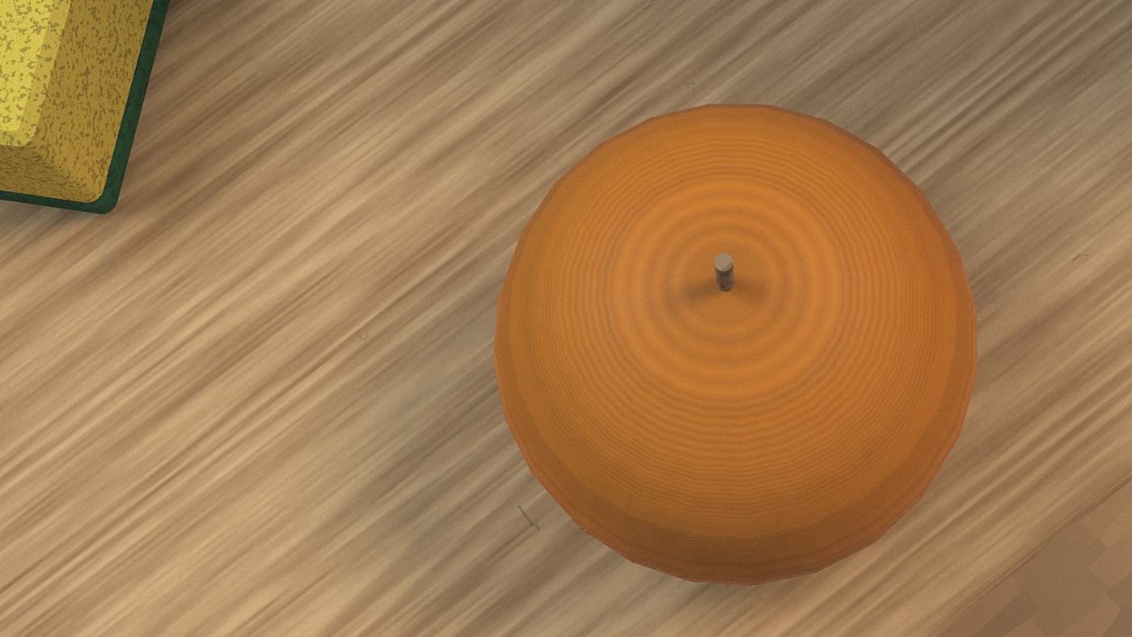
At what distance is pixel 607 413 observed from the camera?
23.2cm

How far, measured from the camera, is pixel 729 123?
24.5 cm

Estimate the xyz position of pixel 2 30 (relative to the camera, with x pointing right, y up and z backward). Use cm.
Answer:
(-9.9, 5.0, -28.7)

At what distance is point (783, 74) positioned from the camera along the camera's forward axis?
0.310 m

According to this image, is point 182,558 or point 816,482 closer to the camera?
point 816,482

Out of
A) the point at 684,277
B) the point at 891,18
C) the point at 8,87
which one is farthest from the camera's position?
the point at 891,18

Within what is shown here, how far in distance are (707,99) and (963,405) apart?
90 mm

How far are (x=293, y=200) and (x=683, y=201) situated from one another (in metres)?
0.107

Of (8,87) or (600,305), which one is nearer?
(600,305)

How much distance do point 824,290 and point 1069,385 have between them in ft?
0.268

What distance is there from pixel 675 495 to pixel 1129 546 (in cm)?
81.0

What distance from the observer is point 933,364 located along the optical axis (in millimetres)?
235

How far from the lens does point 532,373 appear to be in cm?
24.1

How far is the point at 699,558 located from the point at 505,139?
0.105 metres

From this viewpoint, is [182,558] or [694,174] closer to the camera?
[694,174]

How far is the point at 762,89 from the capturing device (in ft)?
1.016

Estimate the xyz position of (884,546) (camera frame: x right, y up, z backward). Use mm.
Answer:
(55, -40, -285)

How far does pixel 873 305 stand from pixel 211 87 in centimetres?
15.4

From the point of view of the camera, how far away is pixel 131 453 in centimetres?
30.7

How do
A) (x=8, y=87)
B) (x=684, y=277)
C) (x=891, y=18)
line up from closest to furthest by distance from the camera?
1. (x=684, y=277)
2. (x=8, y=87)
3. (x=891, y=18)

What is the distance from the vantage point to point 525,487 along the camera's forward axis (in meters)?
0.296

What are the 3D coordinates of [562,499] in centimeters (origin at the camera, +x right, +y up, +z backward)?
(-0.1, -2.8, -25.1)

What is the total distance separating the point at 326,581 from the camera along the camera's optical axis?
0.296 m
